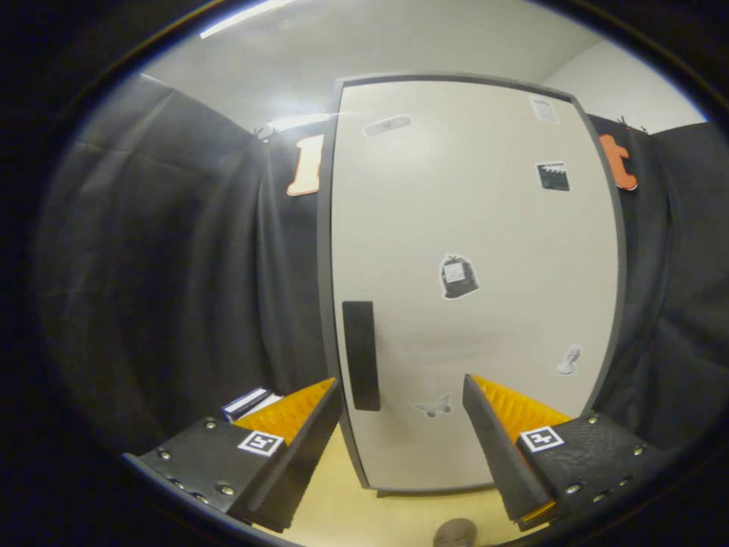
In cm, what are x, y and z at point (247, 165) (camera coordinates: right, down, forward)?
(-50.9, -51.2, 86.6)

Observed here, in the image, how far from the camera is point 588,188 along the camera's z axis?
0.186 metres

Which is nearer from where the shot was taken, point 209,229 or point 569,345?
point 569,345

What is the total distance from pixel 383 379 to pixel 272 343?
841mm

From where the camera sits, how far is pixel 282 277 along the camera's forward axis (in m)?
0.933

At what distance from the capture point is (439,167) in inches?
9.24

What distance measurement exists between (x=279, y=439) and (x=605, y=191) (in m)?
0.390

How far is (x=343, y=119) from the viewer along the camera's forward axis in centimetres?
26.6

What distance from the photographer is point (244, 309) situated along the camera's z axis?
35.20 inches

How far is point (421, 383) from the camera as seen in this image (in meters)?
0.248

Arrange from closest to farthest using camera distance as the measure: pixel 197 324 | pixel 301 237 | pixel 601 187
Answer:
pixel 601 187, pixel 197 324, pixel 301 237

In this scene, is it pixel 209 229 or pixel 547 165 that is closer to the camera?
pixel 547 165

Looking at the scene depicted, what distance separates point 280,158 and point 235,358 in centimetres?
94.0

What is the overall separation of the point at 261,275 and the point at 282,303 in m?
0.161

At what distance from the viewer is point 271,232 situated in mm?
945

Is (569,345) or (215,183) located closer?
(569,345)

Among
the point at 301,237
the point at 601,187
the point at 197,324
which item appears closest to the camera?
the point at 601,187

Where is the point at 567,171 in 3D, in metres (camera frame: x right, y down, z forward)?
(0.227, -0.144, 0.193)

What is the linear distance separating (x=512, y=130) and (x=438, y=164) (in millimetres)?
114

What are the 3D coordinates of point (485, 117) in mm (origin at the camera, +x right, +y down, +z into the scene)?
(134, -222, 217)

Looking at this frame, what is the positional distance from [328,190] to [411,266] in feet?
0.455

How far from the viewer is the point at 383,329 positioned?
0.256 metres

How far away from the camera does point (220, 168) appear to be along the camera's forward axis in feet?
2.408
